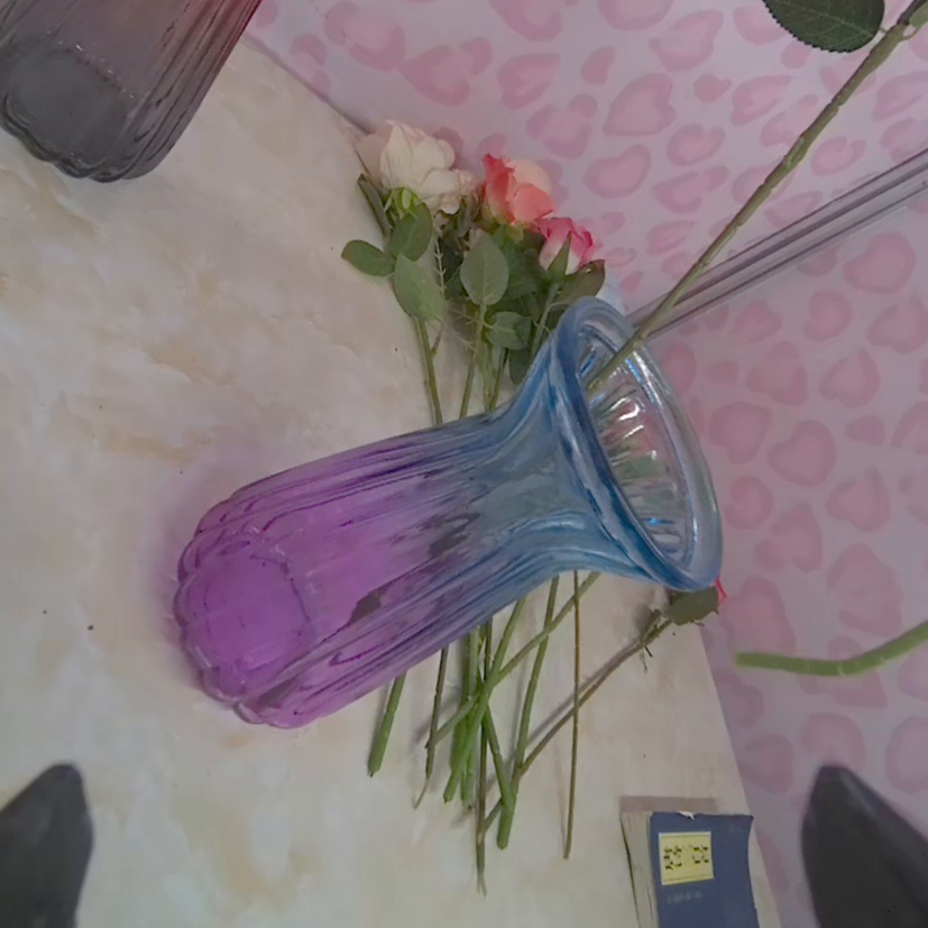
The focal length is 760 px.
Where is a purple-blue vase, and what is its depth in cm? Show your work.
Location: (343, 568)
Opposite edges: (193, 663), (687, 422)
Span in the image = sqrt((687 - 193)^2 + (663 - 422)^2) = 550 px
Physical span ≈ 22.4 cm
Depth = focal length * physical span / span in the image = 760 * 22.4 / 550 = 31.0 cm
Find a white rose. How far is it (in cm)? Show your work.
Location: (403, 157)
Opposite edges: (358, 140), (471, 188)
Span in the image = sqrt((471 - 358)^2 + (188 - 140)^2) = 123 px
Physical span ≈ 10.1 cm
Depth = focal length * physical span / span in the image = 760 * 10.1 / 123 = 62.4 cm
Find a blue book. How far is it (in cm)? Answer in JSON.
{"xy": [695, 900], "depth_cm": 56.2}
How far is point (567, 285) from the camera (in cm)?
63.8
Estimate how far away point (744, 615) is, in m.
0.849
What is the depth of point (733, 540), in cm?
88.1
